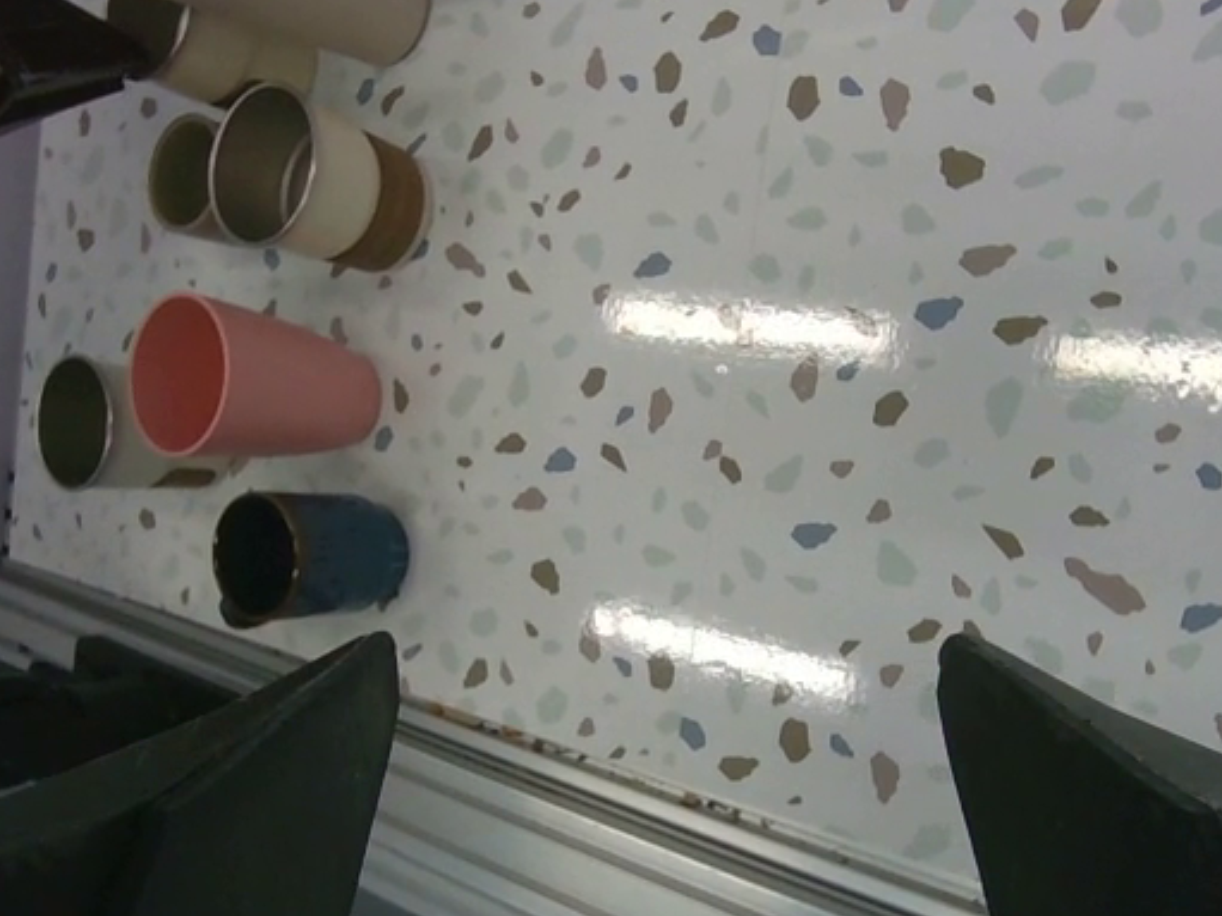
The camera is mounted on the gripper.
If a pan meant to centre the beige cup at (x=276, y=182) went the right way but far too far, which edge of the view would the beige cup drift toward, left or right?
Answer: right
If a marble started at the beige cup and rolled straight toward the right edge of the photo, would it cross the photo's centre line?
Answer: yes
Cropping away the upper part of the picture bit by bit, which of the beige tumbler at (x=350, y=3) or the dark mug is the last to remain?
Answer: the dark mug
